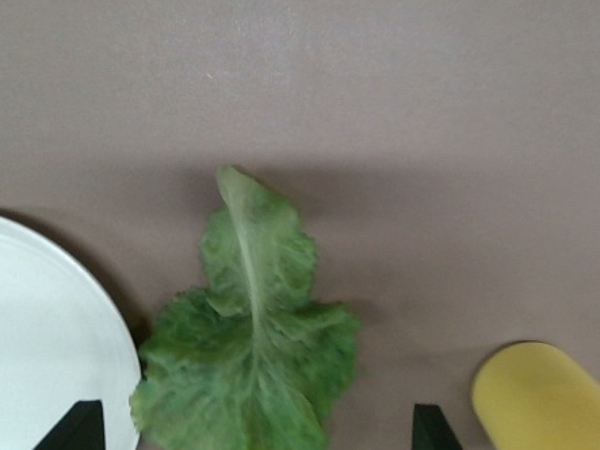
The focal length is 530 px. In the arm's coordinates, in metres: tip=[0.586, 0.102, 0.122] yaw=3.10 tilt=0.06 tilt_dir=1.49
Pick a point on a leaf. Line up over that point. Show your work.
Leaf: at (248, 346)
Going straight down, the gripper lands at: (276, 298)
Offset right in the picture ≈ -0.015 m
Offset up in the picture ≈ -0.025 m
Picture right, in the arm's axes = (cos(yaw), sin(yaw)) = (cos(3.10), sin(3.10)) = (-0.999, 0.042)
Picture up, in the arm's axes = (-sin(yaw), cos(yaw)) = (-0.042, -0.999)
Move = offset right · picture right + offset up · picture up = -0.015 · (-0.999, 0.042) + (-0.025) · (-0.042, -0.999) = (0.016, 0.024) m
Target = tip + move = (0.586, 0.102) + (0.016, 0.024) = (0.602, 0.126) m
Length of the move = √(0.016² + 0.024²) = 0.029 m
Lined up before moving (within 0.02 m)? 0.029 ≥ 0.02, so no
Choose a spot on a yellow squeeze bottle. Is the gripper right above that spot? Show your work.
Yellow squeeze bottle: at (593, 427)
Going straight down, the gripper lands at: (276, 298)
Offset right in the picture ≈ 0.136 m
Offset up in the picture ≈ -0.036 m
Picture right, in the arm's axes = (cos(yaw), sin(yaw)) = (cos(3.10), sin(3.10)) = (-0.999, 0.042)
Picture up, in the arm's axes = (-sin(yaw), cos(yaw)) = (-0.042, -0.999)
Move = offset right · picture right + offset up · picture up = 0.136 · (-0.999, 0.042) + (-0.036) · (-0.042, -0.999) = (-0.134, 0.042) m
Target = tip + move = (0.586, 0.102) + (-0.134, 0.042) = (0.452, 0.144) m
Length of the move = √((-0.134)² + 0.042²) = 0.140 m
Lined up (within 0.02 m)? 0.140 ≥ 0.02, so no
